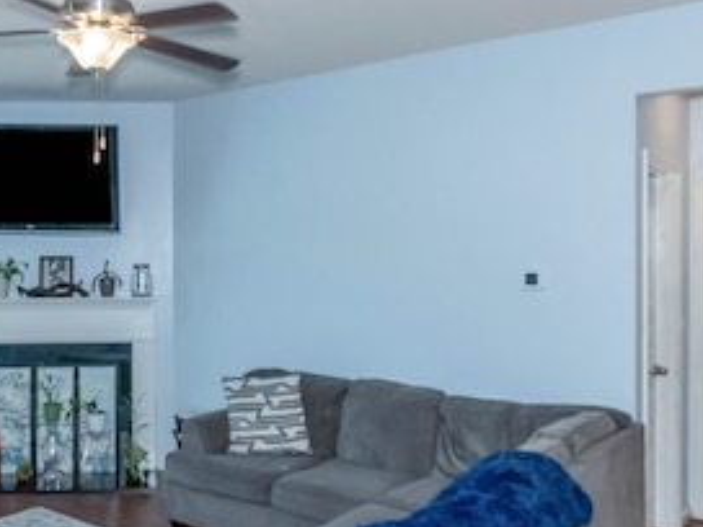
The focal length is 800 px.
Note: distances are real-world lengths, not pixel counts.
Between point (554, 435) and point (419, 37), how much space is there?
220 cm

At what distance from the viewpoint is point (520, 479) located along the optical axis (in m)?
2.70

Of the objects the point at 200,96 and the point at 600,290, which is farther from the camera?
the point at 200,96

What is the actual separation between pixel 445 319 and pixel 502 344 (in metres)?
0.35

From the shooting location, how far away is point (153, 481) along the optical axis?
18.2ft

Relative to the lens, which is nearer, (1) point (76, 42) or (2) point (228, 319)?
(1) point (76, 42)

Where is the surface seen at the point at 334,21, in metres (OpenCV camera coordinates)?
(-0.11, -1.19, 4.01)

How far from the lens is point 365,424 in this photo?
4.56 m

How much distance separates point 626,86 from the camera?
4.22 meters

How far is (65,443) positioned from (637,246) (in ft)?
12.7

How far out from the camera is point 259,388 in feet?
15.5

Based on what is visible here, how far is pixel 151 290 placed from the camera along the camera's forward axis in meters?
5.77

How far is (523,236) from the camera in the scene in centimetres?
451

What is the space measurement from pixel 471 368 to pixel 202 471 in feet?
5.26

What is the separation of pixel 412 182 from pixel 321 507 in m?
1.95

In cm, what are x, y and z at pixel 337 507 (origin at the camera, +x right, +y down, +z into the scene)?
(-9, 119, 395)

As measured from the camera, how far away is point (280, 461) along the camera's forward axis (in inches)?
175

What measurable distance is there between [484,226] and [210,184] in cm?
204

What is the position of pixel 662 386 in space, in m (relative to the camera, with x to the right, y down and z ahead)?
(1.74, 0.71, 5.09)

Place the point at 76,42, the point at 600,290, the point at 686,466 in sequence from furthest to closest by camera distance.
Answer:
1. the point at 686,466
2. the point at 600,290
3. the point at 76,42

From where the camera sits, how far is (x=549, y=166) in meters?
4.43

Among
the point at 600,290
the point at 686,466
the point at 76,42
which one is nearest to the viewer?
the point at 76,42

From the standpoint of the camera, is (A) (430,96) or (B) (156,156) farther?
(B) (156,156)
